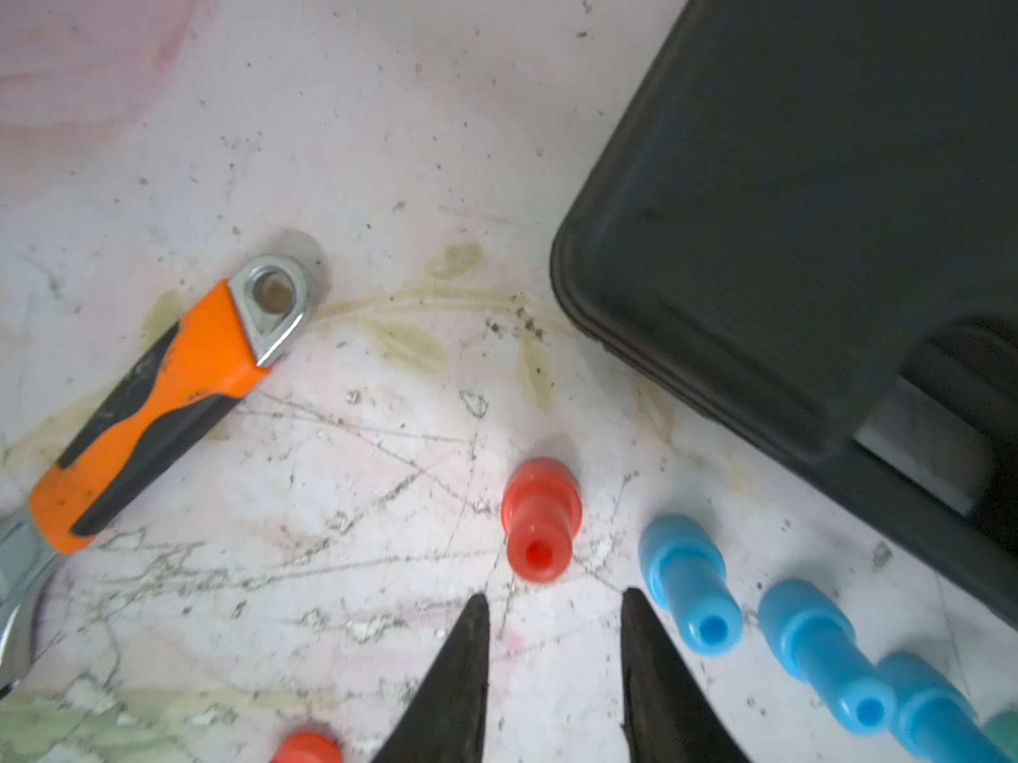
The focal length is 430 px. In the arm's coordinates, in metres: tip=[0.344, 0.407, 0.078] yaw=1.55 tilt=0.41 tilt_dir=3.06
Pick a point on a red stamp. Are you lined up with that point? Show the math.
Red stamp: pixel (541, 522)
Going straight down, the gripper lands at: (551, 574)
Gap right in the picture ≈ -0.003 m
Gap up in the picture ≈ 0.013 m
Picture right, in the arm's axes = (cos(yaw), sin(yaw)) = (cos(1.55), sin(1.55)) = (0.021, 1.000)
Picture up, in the arm's axes = (-sin(yaw), cos(yaw)) = (-1.000, 0.021)
Move = gap right · picture right + gap up · picture up = -0.003 · (0.021, 1.000) + 0.013 · (-1.000, 0.021) = (-0.013, -0.003) m
New position = tip + move = (0.344, 0.407) + (-0.013, -0.003) = (0.331, 0.404) m
Distance to move = √((-0.013)² + (-0.003)²) = 0.013 m
Lined up (within 0.02 m)? 0.013 < 0.02, so yes
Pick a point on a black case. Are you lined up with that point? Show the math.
Black case: pixel (838, 198)
Going straight down, the gripper lands at: (551, 574)
Gap right in the picture ≈ 0.050 m
Gap up in the picture ≈ 0.081 m
Picture right, in the arm's axes = (cos(yaw), sin(yaw)) = (cos(1.55), sin(1.55)) = (0.021, 1.000)
Picture up, in the arm's axes = (-sin(yaw), cos(yaw)) = (-1.000, 0.021)
Move = gap right · picture right + gap up · picture up = 0.050 · (0.021, 1.000) + 0.081 · (-1.000, 0.021) = (-0.080, 0.052) m
New position = tip + move = (0.344, 0.407) + (-0.080, 0.052) = (0.264, 0.459) m
Distance to move = √((-0.080)² + 0.052²) = 0.095 m
Lined up (within 0.02 m)? 0.095 ≥ 0.02, so no
